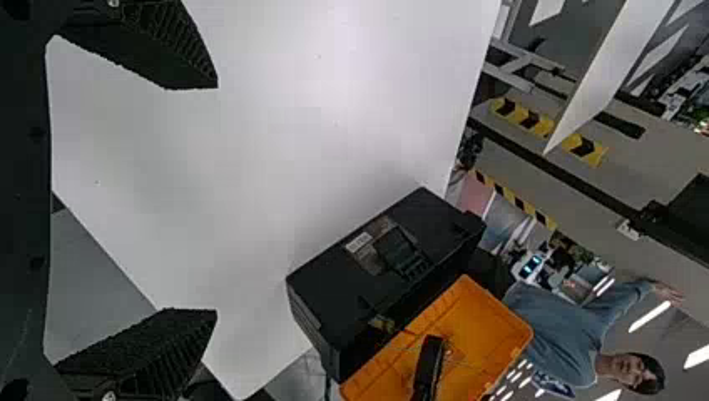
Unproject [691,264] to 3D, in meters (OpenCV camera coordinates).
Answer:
(1.889, 0.371, 2.017)

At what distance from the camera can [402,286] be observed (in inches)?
21.93

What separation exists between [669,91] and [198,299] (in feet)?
34.81

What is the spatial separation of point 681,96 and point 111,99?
1072.9 centimetres

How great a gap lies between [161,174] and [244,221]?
12.9 centimetres

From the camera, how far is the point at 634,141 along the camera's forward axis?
232.1cm

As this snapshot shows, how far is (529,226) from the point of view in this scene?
21.879 feet

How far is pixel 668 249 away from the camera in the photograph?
2.08 metres

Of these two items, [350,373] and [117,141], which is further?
[350,373]

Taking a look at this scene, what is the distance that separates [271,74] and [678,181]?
8.826ft

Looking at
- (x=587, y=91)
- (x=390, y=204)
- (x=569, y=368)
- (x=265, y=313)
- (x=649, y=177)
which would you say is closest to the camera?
(x=265, y=313)

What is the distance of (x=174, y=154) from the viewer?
12.84 inches

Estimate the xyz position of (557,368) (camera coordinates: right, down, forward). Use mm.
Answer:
(1171, 981, 2074)

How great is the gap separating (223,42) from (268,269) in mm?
336

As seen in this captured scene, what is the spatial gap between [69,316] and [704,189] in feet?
7.86

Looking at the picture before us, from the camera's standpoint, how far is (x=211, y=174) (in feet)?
1.20

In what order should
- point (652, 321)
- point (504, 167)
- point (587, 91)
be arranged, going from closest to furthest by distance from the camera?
point (587, 91), point (504, 167), point (652, 321)

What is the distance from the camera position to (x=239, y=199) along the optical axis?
1.356ft

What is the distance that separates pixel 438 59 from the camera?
0.52 m

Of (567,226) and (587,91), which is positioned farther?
(567,226)

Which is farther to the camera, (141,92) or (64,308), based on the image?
(64,308)

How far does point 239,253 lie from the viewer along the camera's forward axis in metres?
0.47

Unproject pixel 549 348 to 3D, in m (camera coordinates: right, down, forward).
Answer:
(1.133, 0.873, 2.094)
